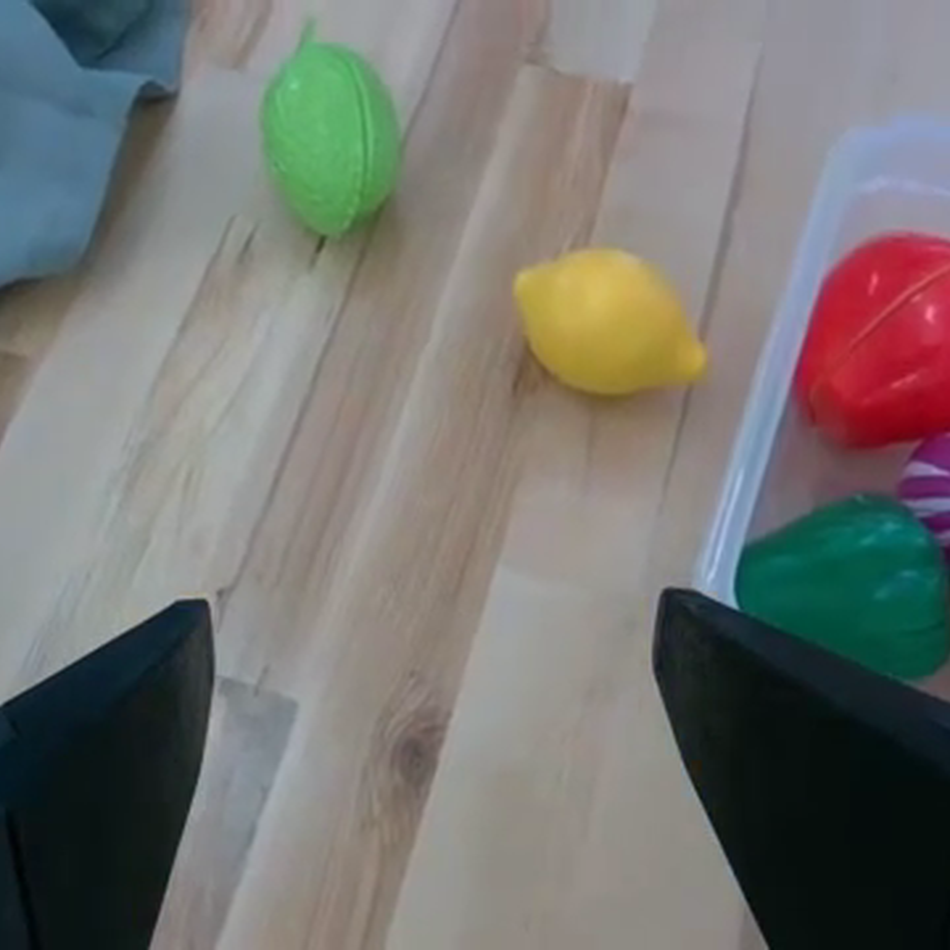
Which of the yellow lemon or the green fruit @ x=328, y=106 leaves more empty space between itself and the bottom of the image?

the green fruit

If the robot grabbed the green fruit @ x=328, y=106 when it meant to grab the yellow lemon, did it err to the right or left?

left

Would a gripper moving from the green fruit @ x=328, y=106 to the yellow lemon need to go rightward in the frame?

yes

